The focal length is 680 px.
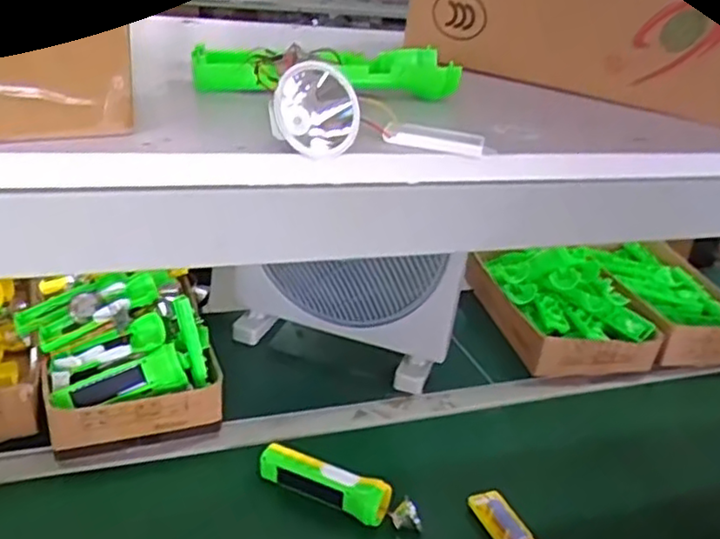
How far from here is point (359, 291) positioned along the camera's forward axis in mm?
1051

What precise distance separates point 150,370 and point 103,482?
163 mm

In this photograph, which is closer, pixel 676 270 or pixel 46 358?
pixel 46 358

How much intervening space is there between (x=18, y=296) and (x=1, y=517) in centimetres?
37.3

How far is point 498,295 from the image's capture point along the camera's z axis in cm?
124.0

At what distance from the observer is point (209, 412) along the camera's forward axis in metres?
0.880

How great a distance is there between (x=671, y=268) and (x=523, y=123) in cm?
108.2

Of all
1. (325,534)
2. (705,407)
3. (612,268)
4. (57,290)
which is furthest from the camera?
(612,268)

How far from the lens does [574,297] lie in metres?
1.213

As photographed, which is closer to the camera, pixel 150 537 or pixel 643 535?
pixel 150 537

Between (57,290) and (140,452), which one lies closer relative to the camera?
(140,452)

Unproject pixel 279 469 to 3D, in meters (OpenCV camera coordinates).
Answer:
(-0.100, 0.249, 0.847)

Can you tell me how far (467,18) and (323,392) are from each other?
708 millimetres

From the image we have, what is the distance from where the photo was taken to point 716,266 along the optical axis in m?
1.772

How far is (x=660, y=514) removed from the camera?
3.399 ft

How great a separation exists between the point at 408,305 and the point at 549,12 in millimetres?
565

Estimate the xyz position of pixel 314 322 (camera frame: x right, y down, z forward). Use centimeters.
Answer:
(-7.4, 8.6, 110.9)

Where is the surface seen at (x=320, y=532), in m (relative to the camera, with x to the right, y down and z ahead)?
(-0.049, 0.324, 0.837)

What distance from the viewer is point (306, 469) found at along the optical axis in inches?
32.74

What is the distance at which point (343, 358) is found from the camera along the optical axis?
1110 millimetres

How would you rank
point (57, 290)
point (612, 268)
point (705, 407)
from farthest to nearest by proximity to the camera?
point (612, 268) > point (705, 407) > point (57, 290)

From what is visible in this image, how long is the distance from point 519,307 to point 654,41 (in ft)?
2.469

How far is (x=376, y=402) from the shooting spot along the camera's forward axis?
3.353 feet
